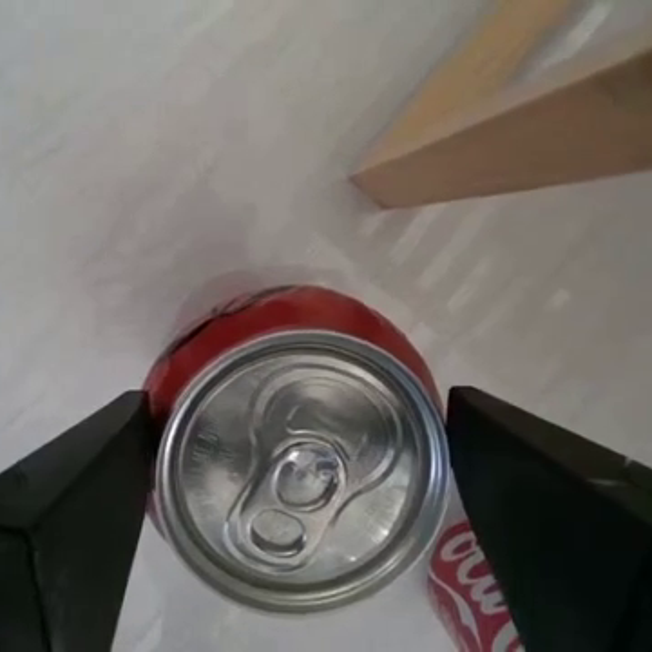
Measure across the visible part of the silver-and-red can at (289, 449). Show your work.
Physical size ≈ 5.0 cm
Opposite edges: (159, 457), (444, 440)
Apparent size = √((444 − 159)² + (457 − 440)²) = 286 px
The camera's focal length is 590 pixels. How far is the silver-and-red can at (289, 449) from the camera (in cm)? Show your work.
Distance = focal length × physical size ÷ apparent size = 590 × 5.0 ÷ 286 = 10.3 cm
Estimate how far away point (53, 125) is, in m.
0.211
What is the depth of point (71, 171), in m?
0.214
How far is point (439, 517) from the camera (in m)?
0.105
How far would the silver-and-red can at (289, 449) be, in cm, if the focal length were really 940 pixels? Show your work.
Distance = focal length × physical size ÷ apparent size = 940 × 5.0 ÷ 286 = 16.4 cm
